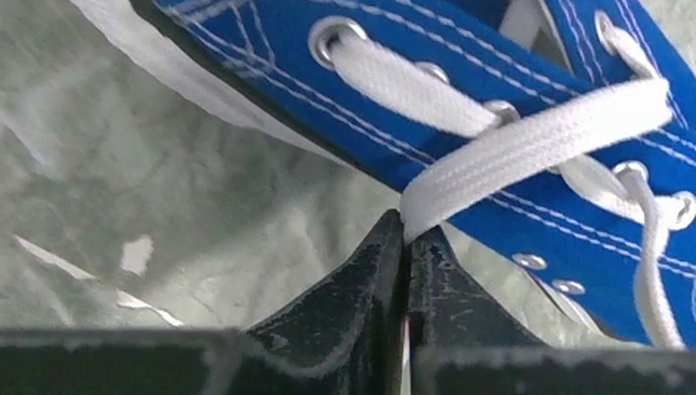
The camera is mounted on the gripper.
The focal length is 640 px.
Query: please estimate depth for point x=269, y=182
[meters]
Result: 0.158 m.
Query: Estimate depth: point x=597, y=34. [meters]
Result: 0.121 m.
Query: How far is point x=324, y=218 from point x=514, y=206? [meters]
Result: 0.056 m.
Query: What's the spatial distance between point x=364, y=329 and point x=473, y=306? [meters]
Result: 0.018 m.
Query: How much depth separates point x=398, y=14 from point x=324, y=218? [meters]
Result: 0.066 m.
